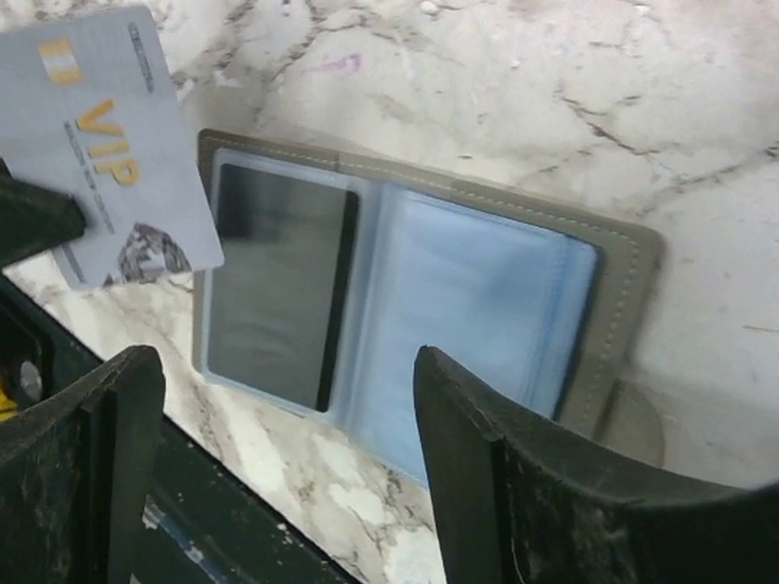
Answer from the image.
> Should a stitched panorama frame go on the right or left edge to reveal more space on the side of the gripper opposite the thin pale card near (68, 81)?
right
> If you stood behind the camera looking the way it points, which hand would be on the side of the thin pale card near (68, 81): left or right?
left
